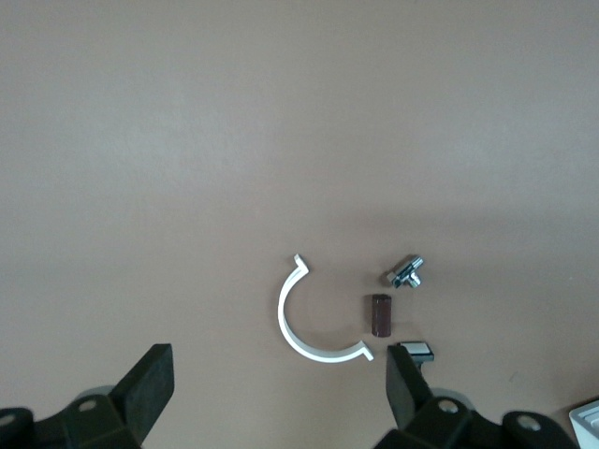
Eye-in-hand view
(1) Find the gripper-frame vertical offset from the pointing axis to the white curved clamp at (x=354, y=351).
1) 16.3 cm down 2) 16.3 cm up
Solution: 1)
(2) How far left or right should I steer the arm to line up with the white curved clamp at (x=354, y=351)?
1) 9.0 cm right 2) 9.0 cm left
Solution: 1)
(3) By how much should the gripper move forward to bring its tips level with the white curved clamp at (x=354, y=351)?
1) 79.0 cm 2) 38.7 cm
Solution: 2)
